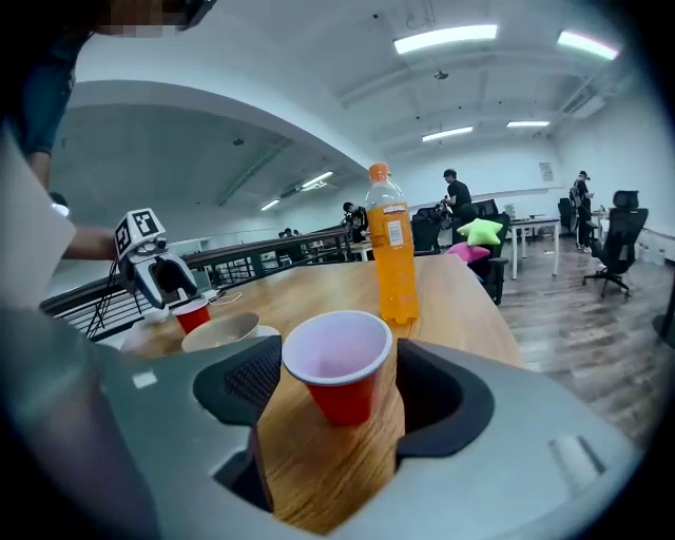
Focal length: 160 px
[request] How much further from the camera does the spot at pixel 291,251 appear to be than the spot located at 222,331? Use a full sentence.
[reply] Relative to the spot located at 222,331, the spot at pixel 291,251 is further back by 2.77 metres.
[request] What's the camera depth reading for the orange bottle located at 392,259? Use a full sentence.
[reply] The orange bottle located at 392,259 is at a depth of 0.21 metres.
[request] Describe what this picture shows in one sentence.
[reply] A gripper reaches around a red cup on a wooden table with a bottle of orange drink, a bowl and another red cup, while people and office chairs are seen in the bright room behind.
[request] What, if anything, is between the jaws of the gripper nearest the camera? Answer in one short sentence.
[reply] A red cup with a white inside is between the jaws.
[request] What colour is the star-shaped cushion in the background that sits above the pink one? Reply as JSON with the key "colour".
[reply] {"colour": "green"}
[request] What depth would a depth sensor at the camera report for the wooden table located at 464,307? Use a full sentence.
[reply] The picture puts the wooden table located at 464,307 at a depth of 0.22 metres.
